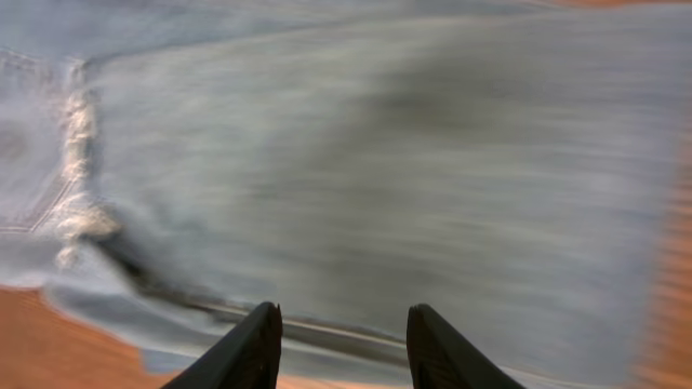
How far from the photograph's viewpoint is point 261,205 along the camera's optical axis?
21.9 centimetres

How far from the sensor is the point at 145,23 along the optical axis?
216mm

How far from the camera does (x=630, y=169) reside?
18.2 centimetres

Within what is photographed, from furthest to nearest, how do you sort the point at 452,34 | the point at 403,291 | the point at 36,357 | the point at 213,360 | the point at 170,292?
the point at 36,357
the point at 170,292
the point at 403,291
the point at 452,34
the point at 213,360

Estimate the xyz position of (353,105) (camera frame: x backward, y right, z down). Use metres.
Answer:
(-0.202, 0.006, -0.050)

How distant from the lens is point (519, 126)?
189 mm

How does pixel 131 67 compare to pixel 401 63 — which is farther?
pixel 131 67

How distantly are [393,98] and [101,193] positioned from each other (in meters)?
0.204

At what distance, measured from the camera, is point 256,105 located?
21.1 cm

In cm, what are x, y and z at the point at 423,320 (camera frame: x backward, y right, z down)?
(-8.0, 1.8, 2.9)

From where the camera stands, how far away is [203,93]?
216 mm

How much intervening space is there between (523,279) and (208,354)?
0.187 m

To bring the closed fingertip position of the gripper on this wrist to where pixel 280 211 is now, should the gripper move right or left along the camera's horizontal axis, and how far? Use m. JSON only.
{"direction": "left", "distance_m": 0.038}

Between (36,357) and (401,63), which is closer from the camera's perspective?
(401,63)

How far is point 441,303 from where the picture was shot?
0.209 m

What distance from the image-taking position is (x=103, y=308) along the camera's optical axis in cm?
25.0

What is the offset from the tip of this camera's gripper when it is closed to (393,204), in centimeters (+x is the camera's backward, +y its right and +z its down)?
(-11.1, 3.0, -2.8)

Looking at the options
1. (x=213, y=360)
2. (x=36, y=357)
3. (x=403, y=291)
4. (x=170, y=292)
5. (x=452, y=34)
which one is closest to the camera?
(x=213, y=360)

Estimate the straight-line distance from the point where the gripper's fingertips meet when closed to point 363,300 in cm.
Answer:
12.7

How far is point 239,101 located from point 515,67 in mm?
157

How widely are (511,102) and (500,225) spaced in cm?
6.8

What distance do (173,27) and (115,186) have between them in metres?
0.111

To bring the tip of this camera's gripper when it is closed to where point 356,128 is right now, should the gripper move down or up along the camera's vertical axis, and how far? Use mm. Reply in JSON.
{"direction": "up", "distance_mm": 72}

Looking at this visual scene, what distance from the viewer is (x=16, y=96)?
0.780 feet

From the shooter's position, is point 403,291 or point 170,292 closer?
point 403,291

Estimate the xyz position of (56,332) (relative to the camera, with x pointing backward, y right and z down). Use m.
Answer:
(-0.260, -0.214, 0.104)

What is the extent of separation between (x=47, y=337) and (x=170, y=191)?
0.523 feet
